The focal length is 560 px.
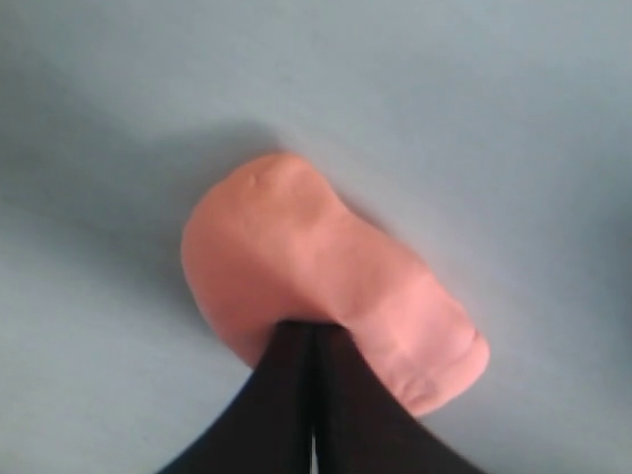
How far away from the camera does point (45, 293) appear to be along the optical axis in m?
0.12

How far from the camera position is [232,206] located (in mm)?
102

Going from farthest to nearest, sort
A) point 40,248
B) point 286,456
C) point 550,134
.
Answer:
point 40,248, point 550,134, point 286,456

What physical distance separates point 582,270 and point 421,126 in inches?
1.58

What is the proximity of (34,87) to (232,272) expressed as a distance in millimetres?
50

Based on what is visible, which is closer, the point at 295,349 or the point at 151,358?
the point at 295,349

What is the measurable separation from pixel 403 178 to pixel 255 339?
0.143 ft

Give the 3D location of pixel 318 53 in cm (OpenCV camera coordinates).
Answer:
(0.0, -3.1, 9.3)

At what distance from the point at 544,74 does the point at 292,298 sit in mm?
59

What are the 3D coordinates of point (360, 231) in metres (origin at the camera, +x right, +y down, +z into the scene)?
(0.008, -0.001, 0.105)

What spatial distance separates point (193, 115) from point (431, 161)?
44mm

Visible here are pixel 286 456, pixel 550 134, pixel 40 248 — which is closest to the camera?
pixel 286 456

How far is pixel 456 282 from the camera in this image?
10.8 cm

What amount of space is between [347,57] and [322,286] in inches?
1.64

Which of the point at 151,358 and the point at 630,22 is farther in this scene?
the point at 151,358

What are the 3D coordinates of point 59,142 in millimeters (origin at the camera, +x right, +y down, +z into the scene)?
(-49, -18, 106)

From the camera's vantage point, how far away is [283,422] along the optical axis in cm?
7.8

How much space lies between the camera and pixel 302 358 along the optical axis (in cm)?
9.7

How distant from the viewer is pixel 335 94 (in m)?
0.10

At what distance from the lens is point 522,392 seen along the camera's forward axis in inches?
4.69

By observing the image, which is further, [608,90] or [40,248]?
[40,248]

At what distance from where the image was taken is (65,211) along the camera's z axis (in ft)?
0.37

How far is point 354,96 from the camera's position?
0.310ft
